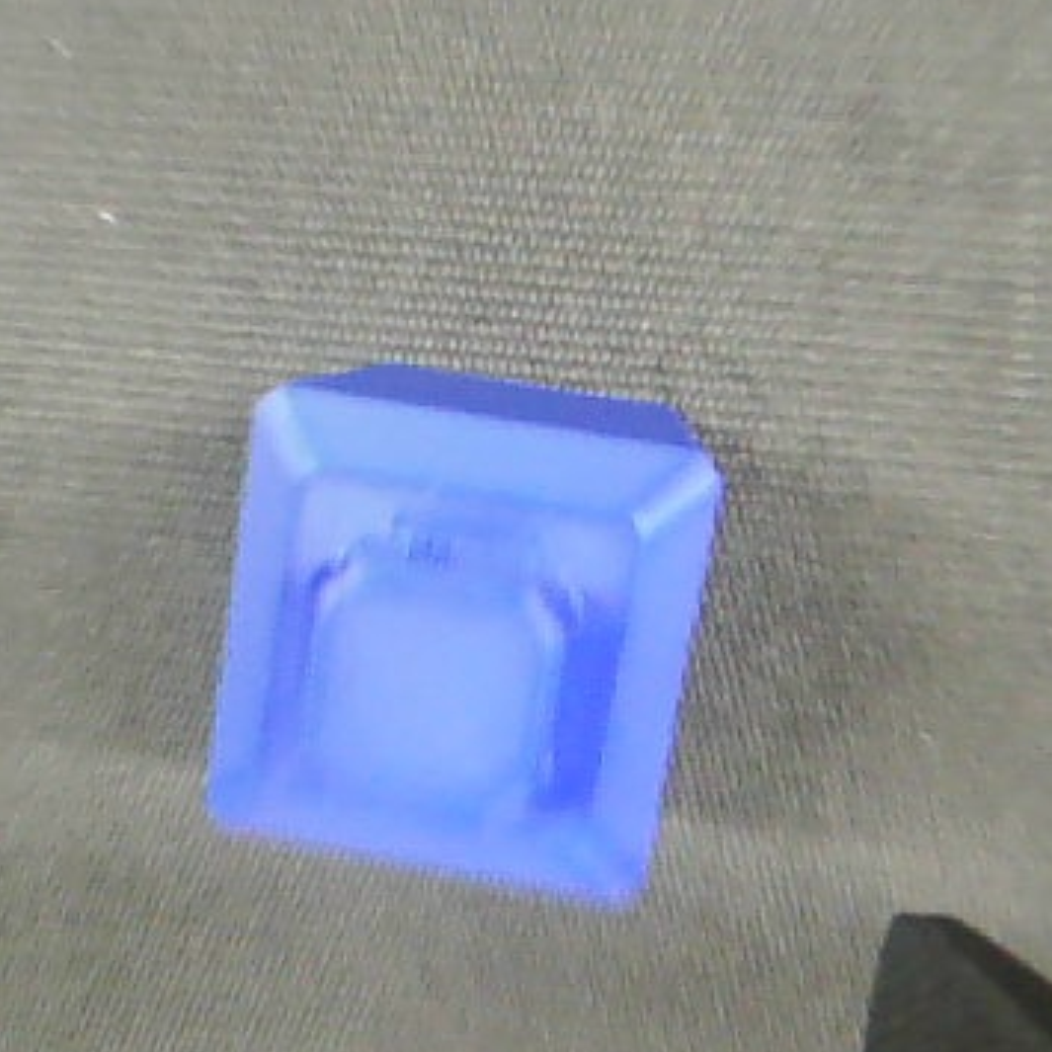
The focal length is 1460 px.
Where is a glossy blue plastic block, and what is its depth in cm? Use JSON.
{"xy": [472, 564], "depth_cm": 13.0}
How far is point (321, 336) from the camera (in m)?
0.217
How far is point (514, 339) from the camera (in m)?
0.213
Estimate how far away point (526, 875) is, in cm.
15.0
